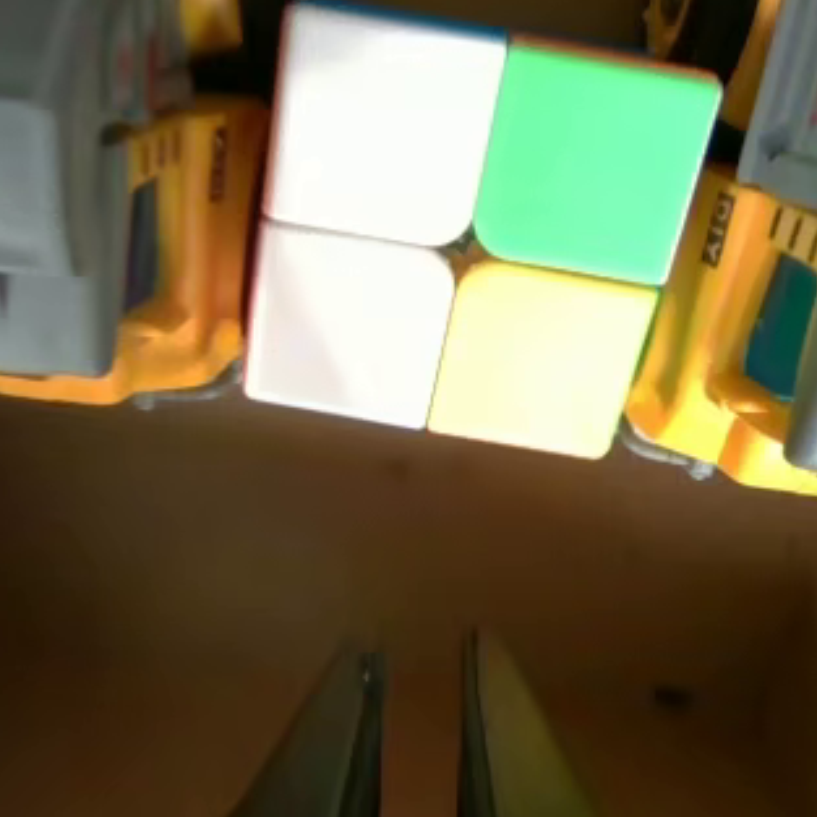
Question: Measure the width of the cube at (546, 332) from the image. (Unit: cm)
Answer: 2.4 cm, roughly.

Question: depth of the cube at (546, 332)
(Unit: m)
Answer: Looks like 0.108 m.

